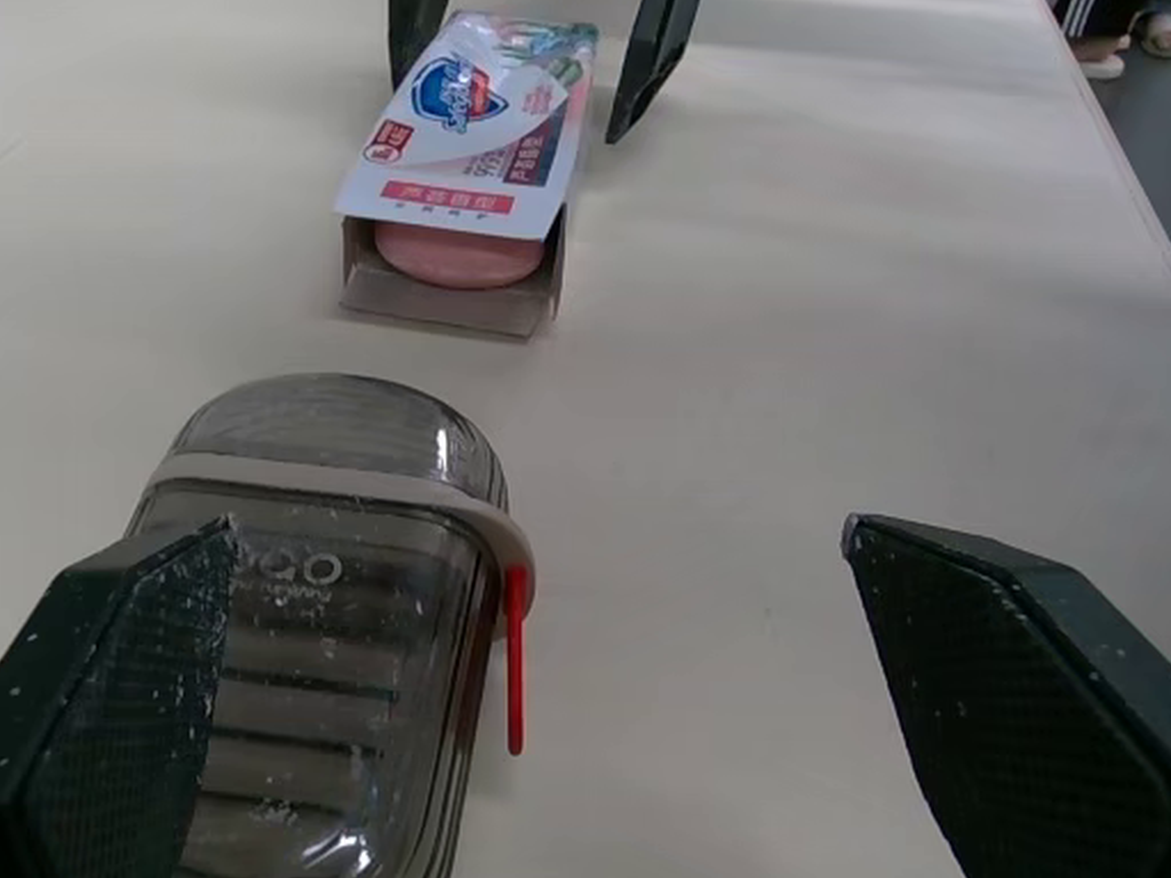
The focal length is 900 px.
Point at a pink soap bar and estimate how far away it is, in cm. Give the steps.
Position in the image: (465, 254)
Opposite edges: (378, 250), (534, 269)
Apparent size = √((534 − 378)² + (269 − 250)²) = 157 px
Real size ≈ 4.3 cm
Depth = focal length × real size / apparent size = 900 × 4.3 / 157 = 24.6 cm
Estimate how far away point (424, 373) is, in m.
0.231
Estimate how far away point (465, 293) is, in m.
0.247
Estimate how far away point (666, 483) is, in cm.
20.5
